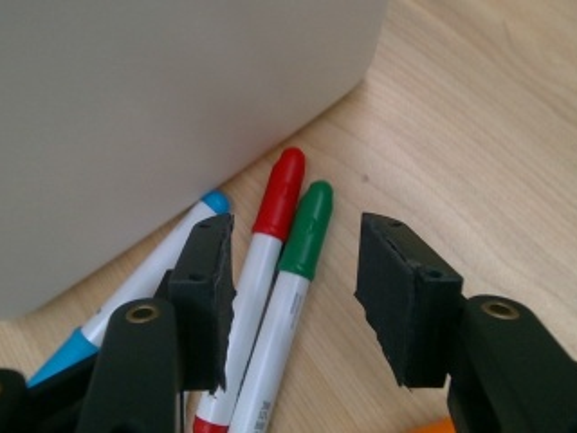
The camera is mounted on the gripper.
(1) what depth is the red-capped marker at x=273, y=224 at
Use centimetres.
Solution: 18.0cm from the camera.
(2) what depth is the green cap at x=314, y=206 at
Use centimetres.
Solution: 18.0cm from the camera.
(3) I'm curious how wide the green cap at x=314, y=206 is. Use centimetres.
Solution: Close to 1.5cm.
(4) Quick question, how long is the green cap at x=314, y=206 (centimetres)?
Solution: I'd guess 4.4cm.
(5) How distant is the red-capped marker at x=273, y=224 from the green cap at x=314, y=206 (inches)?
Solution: I get 0.8in.
